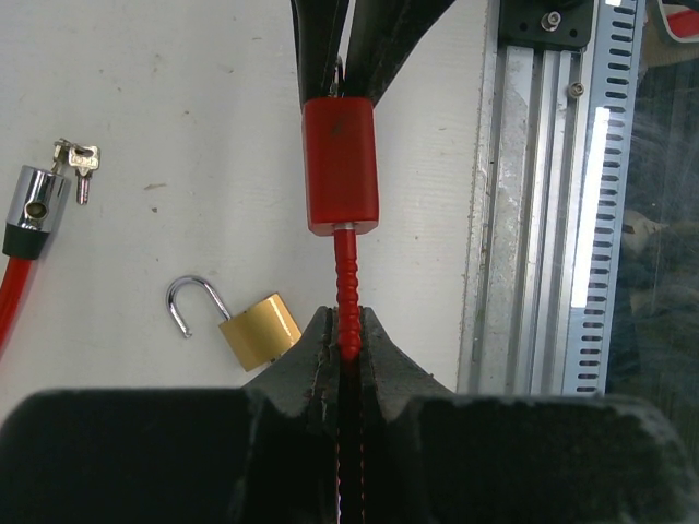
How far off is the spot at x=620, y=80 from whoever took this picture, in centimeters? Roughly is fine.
Maybe 34cm.
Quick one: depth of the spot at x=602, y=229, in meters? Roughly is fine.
Approximately 0.34m.
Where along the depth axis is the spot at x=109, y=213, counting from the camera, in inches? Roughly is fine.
The spot at x=109, y=213 sits about 12in away.
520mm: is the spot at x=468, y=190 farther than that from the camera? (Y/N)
N.
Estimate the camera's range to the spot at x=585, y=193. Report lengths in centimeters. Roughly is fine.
About 34cm.
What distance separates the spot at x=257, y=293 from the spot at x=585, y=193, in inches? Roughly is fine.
Around 11in.
